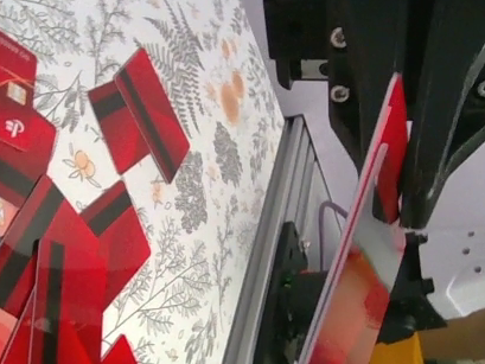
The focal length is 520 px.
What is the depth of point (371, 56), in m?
0.128
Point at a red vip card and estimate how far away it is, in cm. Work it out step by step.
Position in the image: (110, 217)
Edges: (105, 192), (129, 281)
Apparent size = √((129 − 105)² + (281 − 192)²) = 92 px
True size ≈ 5.5 cm
Depth = focal length × true size ÷ apparent size = 520 × 5.5 ÷ 92 = 31.1 cm
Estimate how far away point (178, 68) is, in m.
0.411
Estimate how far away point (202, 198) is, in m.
0.415
